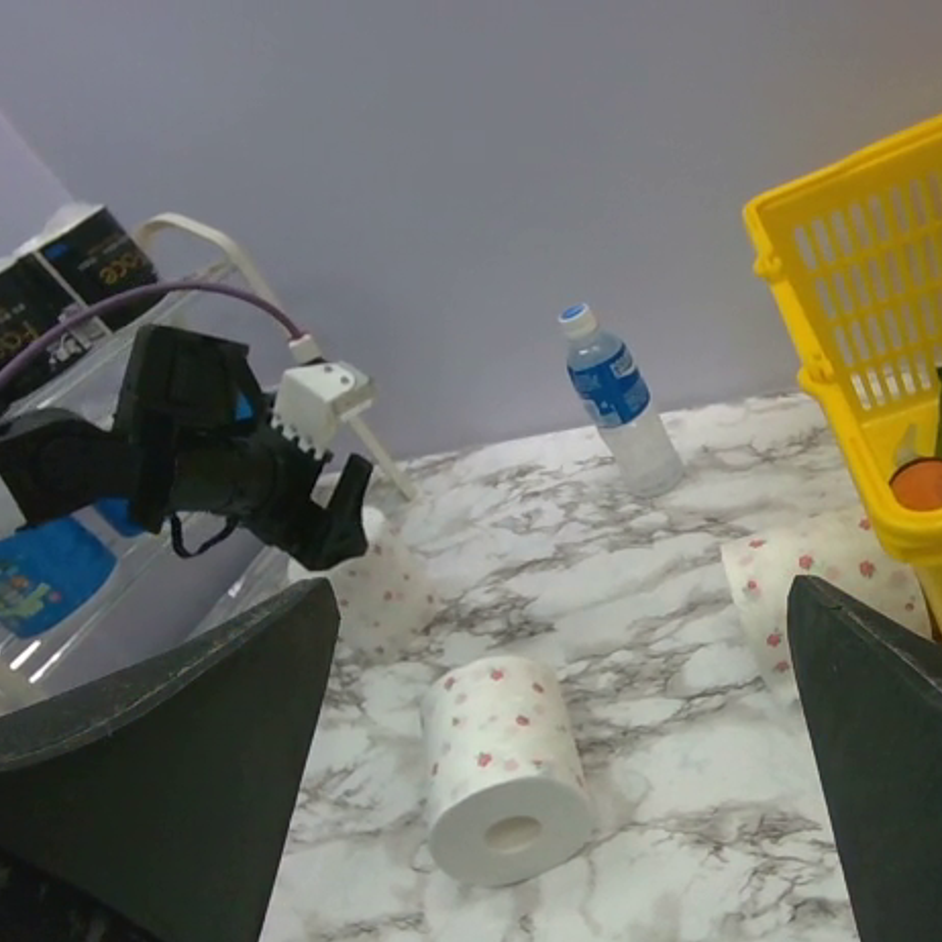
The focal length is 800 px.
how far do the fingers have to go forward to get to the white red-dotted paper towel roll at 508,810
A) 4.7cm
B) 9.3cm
B
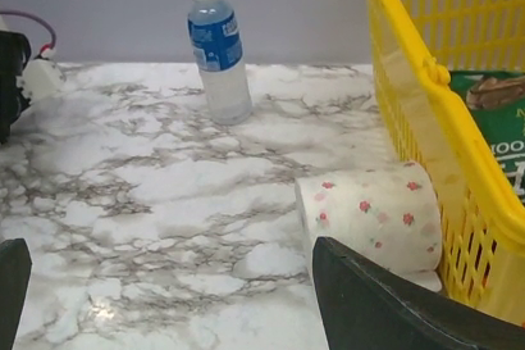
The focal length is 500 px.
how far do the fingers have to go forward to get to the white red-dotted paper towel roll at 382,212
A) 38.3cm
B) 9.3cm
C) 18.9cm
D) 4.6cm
C
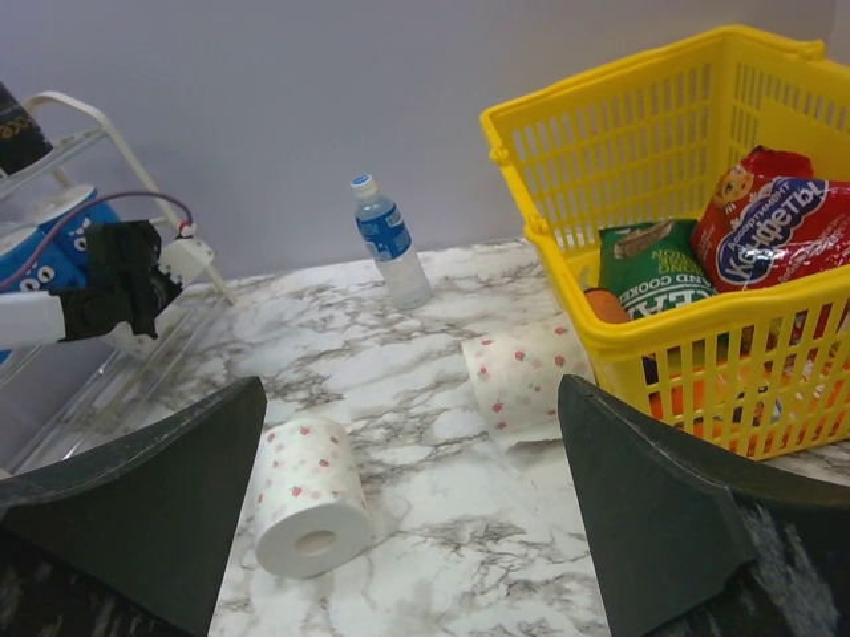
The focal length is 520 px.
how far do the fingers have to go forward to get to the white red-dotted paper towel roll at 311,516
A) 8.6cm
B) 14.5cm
A
